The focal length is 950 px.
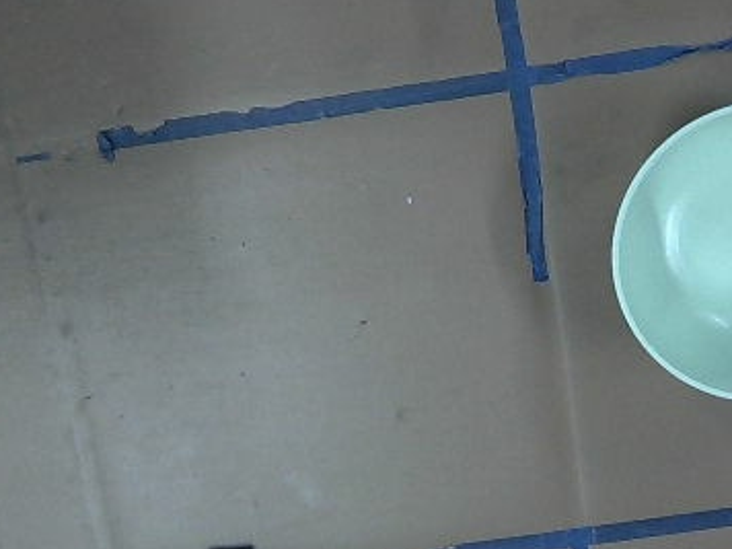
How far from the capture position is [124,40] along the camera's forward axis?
474mm

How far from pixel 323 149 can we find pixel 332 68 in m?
0.040

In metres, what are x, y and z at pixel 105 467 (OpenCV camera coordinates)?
(-0.134, 0.100, 0.521)

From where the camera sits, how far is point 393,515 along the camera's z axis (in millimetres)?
507

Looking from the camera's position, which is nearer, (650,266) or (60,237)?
(650,266)

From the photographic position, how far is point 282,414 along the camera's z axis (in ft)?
1.651

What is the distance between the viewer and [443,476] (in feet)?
1.638

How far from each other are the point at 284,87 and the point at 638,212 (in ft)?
0.597

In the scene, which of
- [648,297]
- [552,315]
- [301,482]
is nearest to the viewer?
[648,297]

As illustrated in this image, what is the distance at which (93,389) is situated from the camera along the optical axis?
20.21 inches

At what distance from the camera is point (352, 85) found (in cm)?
46.5

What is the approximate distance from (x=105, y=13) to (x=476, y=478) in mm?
297

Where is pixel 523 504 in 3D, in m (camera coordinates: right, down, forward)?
(0.082, 0.120, 0.497)

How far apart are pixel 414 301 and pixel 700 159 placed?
0.517ft

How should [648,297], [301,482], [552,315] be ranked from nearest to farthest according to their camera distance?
[648,297], [552,315], [301,482]

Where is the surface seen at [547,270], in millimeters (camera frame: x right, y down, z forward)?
(91, -2, 471)

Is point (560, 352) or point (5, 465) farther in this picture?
point (5, 465)

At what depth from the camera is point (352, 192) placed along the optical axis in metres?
0.475

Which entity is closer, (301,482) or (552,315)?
(552,315)

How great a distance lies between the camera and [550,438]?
0.488 m

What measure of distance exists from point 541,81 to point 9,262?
282 mm

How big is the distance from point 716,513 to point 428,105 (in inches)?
10.16

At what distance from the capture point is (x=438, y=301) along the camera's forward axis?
48.1cm
